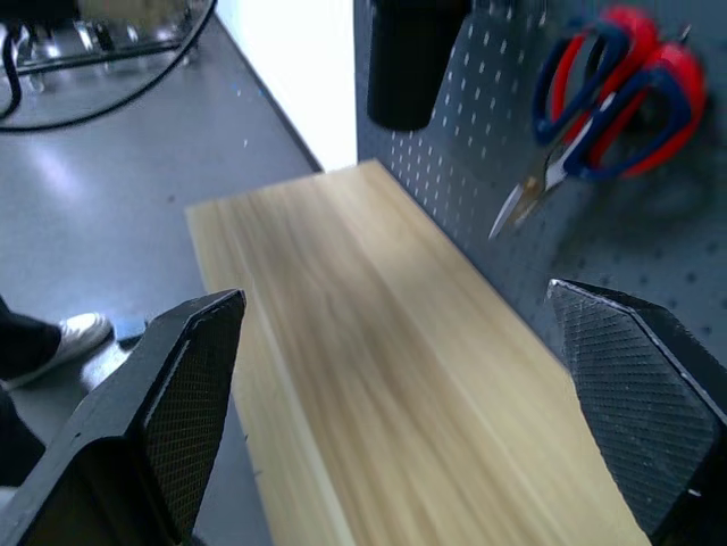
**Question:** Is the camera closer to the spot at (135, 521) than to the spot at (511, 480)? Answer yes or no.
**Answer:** Yes

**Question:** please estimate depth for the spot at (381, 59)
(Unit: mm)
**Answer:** 361 millimeters, roughly.

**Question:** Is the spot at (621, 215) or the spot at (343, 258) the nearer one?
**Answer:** It's the spot at (621, 215).

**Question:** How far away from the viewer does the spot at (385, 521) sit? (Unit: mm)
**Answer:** About 319 millimeters from the camera.

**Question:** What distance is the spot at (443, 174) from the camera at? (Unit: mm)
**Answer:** I'd say 532 millimeters.

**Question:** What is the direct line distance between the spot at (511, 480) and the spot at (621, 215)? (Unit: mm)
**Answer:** roughly 213 millimeters

